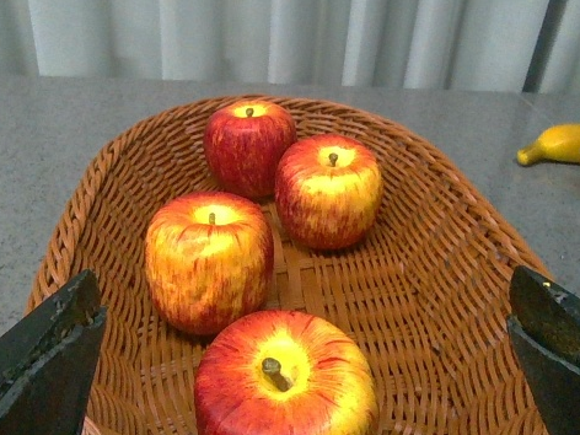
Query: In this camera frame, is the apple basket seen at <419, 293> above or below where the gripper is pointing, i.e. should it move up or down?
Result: down
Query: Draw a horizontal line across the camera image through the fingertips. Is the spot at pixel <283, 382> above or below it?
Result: below
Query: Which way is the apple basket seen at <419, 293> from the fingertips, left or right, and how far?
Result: 92 millimetres to the right
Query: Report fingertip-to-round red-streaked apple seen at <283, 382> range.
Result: 87 millimetres
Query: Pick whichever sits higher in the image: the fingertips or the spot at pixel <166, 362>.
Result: the fingertips
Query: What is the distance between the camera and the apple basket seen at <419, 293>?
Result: 294 millimetres
